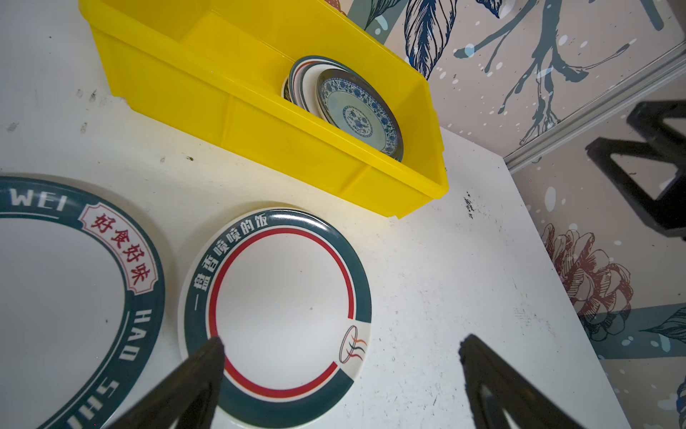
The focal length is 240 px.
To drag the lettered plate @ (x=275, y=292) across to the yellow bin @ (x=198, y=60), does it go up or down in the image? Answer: up
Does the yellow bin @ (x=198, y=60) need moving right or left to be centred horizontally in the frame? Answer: right
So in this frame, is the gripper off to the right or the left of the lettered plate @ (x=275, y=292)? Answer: right
